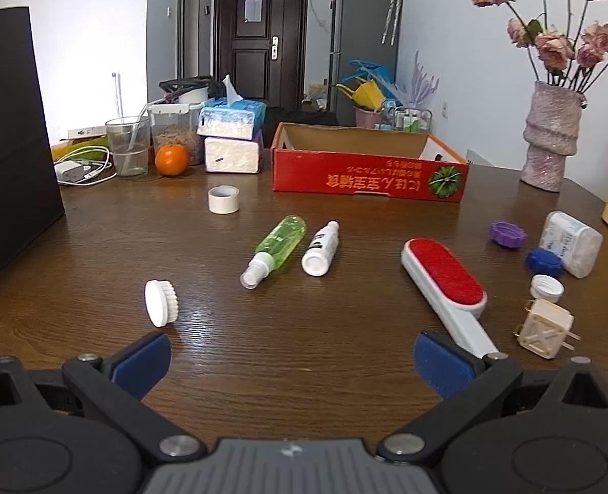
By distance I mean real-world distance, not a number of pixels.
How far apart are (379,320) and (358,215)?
0.232 meters

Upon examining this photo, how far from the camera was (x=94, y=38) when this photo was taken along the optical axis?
229.6 centimetres

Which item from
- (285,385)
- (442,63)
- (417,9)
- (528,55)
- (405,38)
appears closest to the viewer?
(285,385)

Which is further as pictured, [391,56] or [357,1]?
[391,56]

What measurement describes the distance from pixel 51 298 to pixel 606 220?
92.4 centimetres

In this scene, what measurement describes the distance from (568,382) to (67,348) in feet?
1.127

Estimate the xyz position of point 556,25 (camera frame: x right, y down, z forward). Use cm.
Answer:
(84.7, -72.4, 90.8)

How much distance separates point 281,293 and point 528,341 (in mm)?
246

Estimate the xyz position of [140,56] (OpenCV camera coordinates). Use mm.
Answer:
(-1212, -1414, 2420)

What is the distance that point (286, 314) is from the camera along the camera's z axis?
0.349m

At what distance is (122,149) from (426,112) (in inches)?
75.92

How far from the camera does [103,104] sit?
256.5cm

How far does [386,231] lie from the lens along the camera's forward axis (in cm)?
50.8

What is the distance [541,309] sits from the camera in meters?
0.300

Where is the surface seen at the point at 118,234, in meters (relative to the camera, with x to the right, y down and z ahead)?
(-0.241, -0.015, 0.460)

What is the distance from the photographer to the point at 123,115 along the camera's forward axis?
2.622m

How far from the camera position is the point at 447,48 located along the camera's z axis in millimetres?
1886

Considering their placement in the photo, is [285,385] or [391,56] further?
[391,56]

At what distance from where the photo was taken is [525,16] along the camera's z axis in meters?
1.085

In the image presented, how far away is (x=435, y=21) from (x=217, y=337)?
2429mm

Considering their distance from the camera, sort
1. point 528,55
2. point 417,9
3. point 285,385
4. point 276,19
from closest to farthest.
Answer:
1. point 285,385
2. point 528,55
3. point 417,9
4. point 276,19

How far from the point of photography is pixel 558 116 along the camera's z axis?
25.82 inches

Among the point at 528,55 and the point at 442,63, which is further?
the point at 442,63
